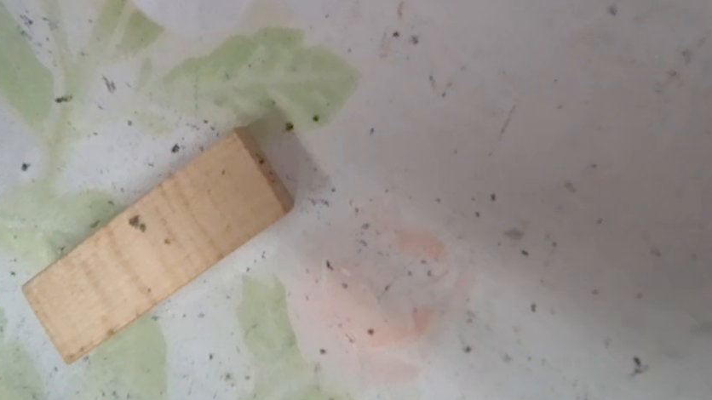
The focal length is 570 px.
Q1. Measure the tan plank at pixel (x=222, y=198) for me, longest side. Measure in cm.
A1. 7.7

Q2. Quick one: is the tan plank at pixel (x=222, y=198) under 1.1cm wide?
A2. no

Q3. What's the depth of the tan plank at pixel (x=222, y=198) in this frame in cm?
A3. 14.7

